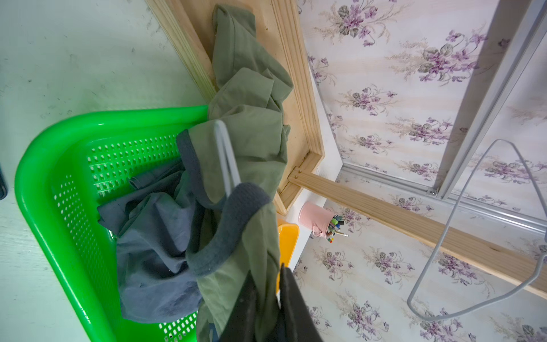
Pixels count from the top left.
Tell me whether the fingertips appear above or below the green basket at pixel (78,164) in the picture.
below

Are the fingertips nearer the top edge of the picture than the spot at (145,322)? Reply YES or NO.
YES

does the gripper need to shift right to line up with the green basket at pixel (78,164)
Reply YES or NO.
NO

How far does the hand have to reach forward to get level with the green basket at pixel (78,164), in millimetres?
~148 millimetres

